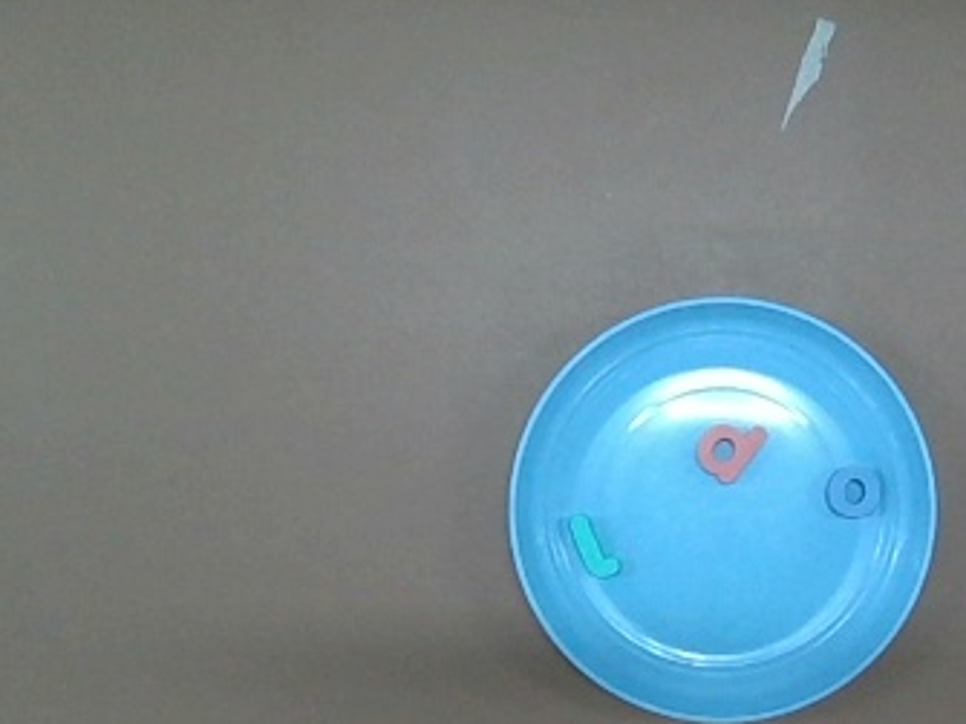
I'd like the distance from the camera to the blue plate. Measure in mm.
538 mm

Looking at the blue plate, how wide is it, in mm?
198 mm

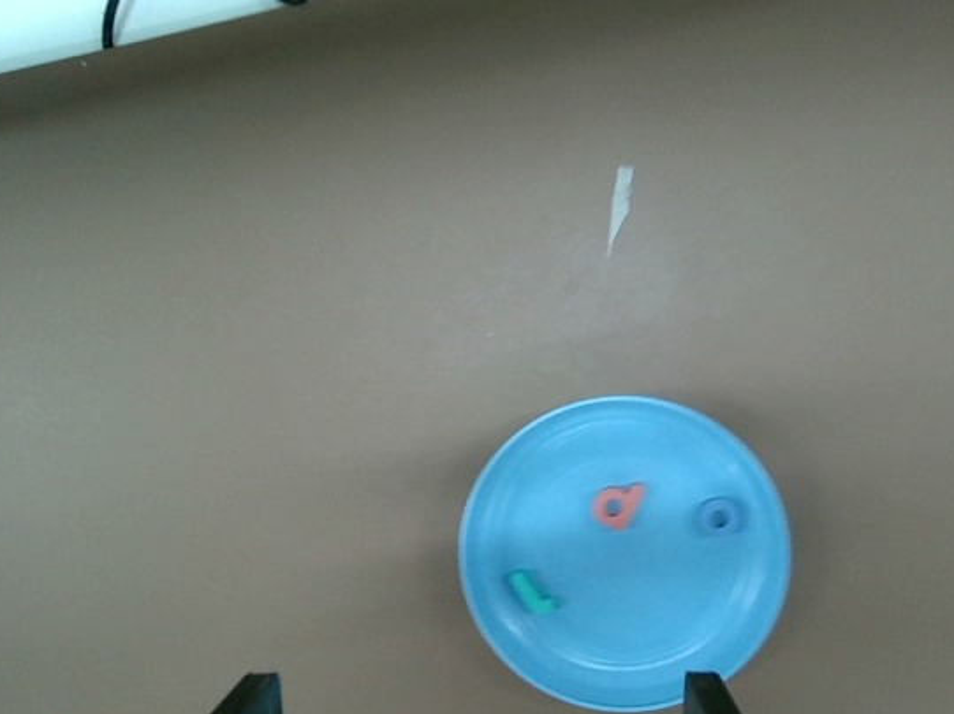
I'd like the distance from the camera to the blue plate. Measure in mm.
431 mm

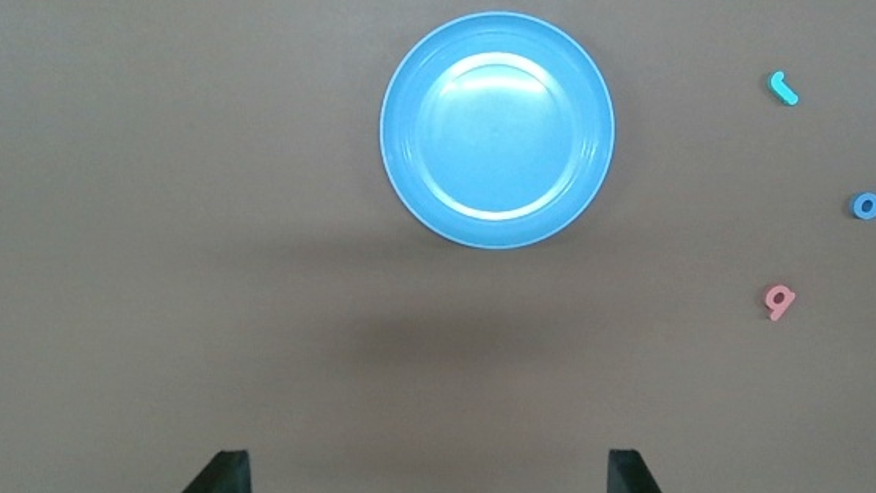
I'd like the distance from the camera to the blue plate. Measure in mm.
528 mm

